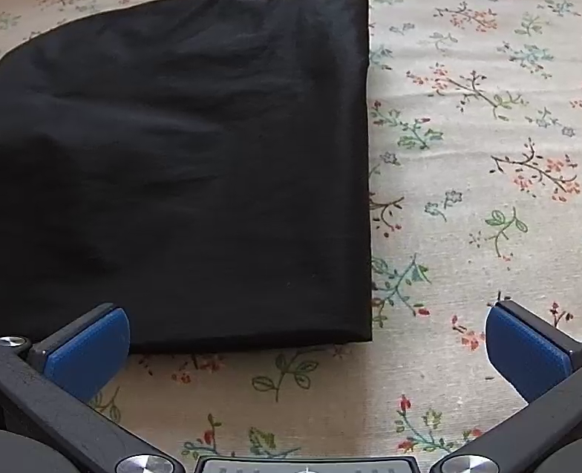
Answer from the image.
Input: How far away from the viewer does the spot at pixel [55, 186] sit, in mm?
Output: 260 millimetres or so.
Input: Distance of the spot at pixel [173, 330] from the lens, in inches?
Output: Estimated at 8.9 inches.
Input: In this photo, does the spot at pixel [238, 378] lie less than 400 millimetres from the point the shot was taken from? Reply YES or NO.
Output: YES
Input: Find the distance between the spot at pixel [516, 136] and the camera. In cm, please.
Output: Its depth is about 31.1 centimetres.
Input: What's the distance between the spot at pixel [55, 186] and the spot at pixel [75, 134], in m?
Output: They're about 0.036 metres apart.
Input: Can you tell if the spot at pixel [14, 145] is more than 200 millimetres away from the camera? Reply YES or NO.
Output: YES
